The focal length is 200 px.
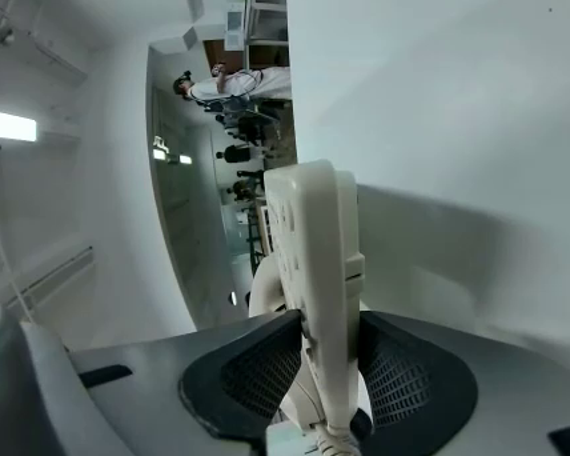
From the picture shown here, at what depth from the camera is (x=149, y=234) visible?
268.0 cm

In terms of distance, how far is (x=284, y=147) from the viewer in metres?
3.770

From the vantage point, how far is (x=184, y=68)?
116.73 inches

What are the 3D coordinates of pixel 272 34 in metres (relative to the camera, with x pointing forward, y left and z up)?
(2.220, 0.330, 2.770)

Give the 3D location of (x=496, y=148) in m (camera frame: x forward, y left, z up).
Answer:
(0.055, -0.092, 0.035)

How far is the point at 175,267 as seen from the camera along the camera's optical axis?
295.8 cm

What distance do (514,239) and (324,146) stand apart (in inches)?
8.07

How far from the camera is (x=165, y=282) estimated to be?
2886mm

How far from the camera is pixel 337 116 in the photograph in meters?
0.181

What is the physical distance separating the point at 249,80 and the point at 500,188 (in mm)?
2335

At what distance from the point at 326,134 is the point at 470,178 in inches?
6.62

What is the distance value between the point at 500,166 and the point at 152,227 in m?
3.262

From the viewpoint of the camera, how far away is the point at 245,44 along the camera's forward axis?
1980mm

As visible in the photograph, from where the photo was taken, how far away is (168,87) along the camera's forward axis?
353.9 centimetres

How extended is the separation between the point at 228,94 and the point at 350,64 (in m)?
2.201

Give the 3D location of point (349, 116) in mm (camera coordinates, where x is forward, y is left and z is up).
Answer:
(162, -56, 103)

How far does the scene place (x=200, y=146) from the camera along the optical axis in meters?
5.518

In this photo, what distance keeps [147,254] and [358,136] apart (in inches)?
131.43
